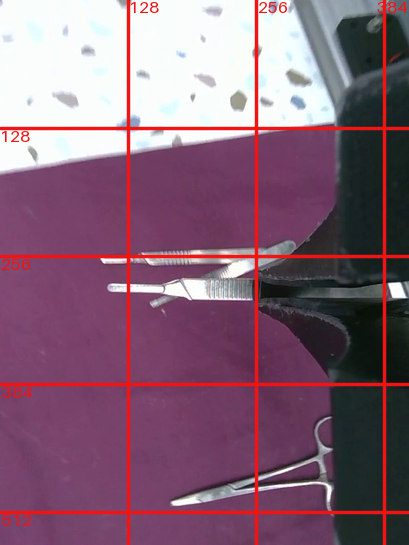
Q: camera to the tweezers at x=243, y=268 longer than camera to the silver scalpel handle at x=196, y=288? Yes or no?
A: Yes.
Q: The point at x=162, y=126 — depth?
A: Roughly 28 centimetres.
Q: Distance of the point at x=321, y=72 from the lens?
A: Roughly 31 centimetres.
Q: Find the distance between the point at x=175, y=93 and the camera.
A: Roughly 28 centimetres.
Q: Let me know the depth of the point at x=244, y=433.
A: Roughly 24 centimetres.
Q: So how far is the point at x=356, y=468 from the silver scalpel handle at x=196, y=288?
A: Roughly 11 centimetres.
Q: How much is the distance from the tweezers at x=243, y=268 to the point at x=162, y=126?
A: Roughly 14 centimetres.
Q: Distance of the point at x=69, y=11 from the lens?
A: Roughly 28 centimetres.
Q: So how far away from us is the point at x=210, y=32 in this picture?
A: Roughly 30 centimetres.
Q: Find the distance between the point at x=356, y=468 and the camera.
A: Roughly 3 centimetres.
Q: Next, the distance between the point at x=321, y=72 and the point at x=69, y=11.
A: Roughly 23 centimetres.
